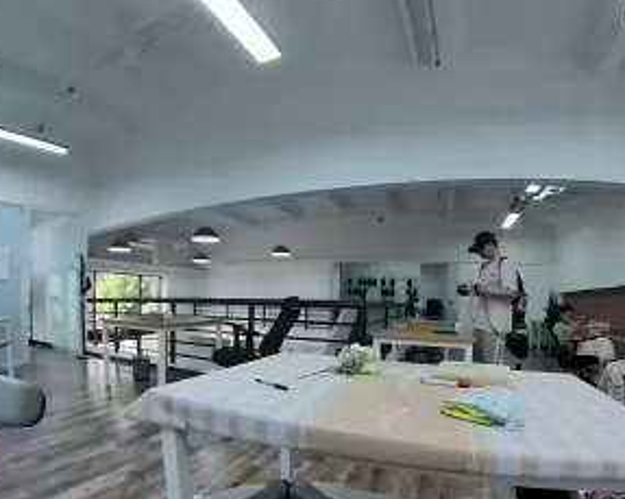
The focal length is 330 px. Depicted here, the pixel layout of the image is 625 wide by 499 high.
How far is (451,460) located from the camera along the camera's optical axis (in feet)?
1.548

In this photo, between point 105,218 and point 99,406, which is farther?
point 105,218

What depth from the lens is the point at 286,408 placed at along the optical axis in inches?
26.70

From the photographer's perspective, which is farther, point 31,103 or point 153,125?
point 153,125

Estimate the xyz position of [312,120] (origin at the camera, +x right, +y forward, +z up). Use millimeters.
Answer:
(10, 3761, 1468)

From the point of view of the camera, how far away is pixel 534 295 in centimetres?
524.5

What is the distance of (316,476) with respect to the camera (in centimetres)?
162.5

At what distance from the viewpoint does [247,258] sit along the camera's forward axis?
565.2 centimetres

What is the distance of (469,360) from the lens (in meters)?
2.286

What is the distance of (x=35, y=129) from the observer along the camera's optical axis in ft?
11.096

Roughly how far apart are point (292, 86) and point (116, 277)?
13.564ft

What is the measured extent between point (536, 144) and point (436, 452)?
11.035ft

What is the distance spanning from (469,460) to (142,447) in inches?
88.95

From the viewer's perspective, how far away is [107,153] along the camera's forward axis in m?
4.853

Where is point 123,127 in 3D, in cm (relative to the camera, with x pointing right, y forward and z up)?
(-265.7, 432.3, 185.1)

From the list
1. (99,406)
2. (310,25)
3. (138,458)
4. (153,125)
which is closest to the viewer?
(138,458)

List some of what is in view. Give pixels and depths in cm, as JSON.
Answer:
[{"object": "table", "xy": [410, 410], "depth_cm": 68.1}]

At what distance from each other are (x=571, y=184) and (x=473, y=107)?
1.194 meters
